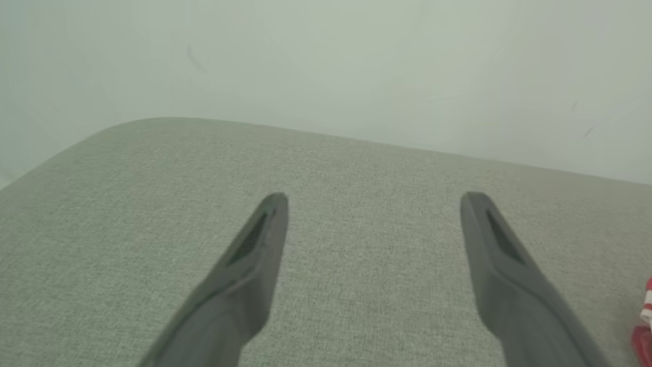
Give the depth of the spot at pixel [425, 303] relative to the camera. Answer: Approx. 25.3 centimeters
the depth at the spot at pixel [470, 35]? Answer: Approx. 56.6 centimeters
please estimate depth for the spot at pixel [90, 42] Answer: Approx. 67.2 centimeters
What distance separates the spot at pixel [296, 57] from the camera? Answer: Approx. 62.5 centimeters
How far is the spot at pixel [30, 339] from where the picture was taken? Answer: Approx. 23.3 centimeters
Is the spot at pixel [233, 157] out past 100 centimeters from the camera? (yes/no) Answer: No
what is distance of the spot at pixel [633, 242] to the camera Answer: Approx. 31.9 centimeters
